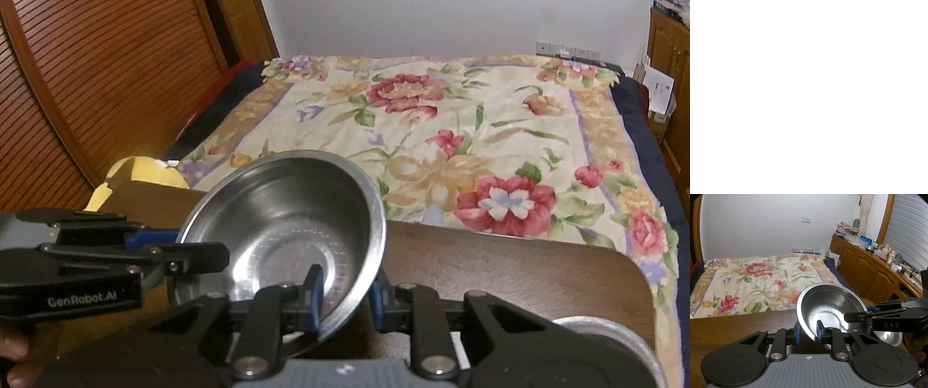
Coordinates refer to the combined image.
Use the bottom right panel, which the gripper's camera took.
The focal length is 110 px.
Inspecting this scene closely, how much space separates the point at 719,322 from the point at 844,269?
6.136ft

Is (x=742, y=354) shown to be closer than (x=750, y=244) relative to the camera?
Yes

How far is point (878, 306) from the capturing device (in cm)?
18.8

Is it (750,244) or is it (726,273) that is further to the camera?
(750,244)

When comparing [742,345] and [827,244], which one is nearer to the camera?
[742,345]

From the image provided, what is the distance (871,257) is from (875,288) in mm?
416

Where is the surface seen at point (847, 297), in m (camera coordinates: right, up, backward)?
(0.076, 0.000, -0.216)

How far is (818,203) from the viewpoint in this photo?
1.418 m

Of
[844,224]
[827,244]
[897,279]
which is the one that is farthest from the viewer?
[827,244]

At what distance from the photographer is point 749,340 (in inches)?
2.99

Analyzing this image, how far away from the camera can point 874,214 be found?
1.289 meters

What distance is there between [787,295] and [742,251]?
1540 mm

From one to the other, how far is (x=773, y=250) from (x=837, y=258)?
116.3cm

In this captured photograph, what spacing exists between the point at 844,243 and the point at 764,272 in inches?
57.89

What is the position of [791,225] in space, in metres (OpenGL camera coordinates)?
(-0.326, 1.229, -1.585)

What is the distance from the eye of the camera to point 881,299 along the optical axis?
1155mm

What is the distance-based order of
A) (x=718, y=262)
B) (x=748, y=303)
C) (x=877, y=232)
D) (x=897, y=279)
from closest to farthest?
1. (x=748, y=303)
2. (x=718, y=262)
3. (x=897, y=279)
4. (x=877, y=232)

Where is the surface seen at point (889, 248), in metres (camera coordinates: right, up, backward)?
(1.097, 0.675, -1.133)

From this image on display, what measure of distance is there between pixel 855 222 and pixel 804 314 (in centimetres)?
241.4

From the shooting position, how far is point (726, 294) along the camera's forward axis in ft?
1.952

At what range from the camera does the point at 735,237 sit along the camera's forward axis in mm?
1332

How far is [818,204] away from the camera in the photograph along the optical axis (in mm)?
1435

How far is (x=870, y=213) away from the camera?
53.66 inches
